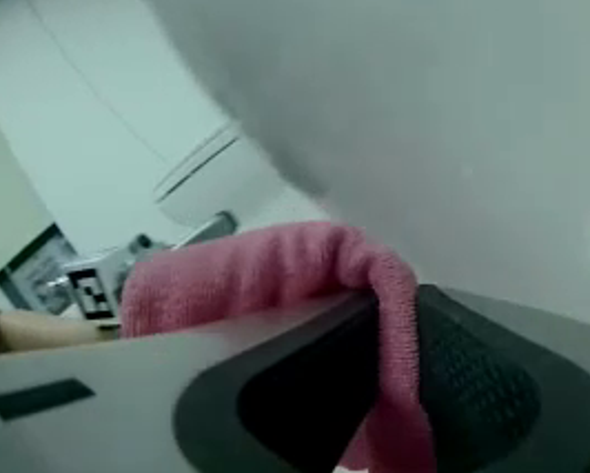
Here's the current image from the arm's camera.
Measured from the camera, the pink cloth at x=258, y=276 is eleven centimetres away.
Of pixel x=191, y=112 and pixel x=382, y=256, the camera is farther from pixel x=191, y=112.
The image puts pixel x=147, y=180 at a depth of two hundred forty-eight centimetres.
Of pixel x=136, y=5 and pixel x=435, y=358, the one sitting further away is pixel x=136, y=5.
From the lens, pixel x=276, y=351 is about eight centimetres away.
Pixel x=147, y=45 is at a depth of two hundred forty-two centimetres.
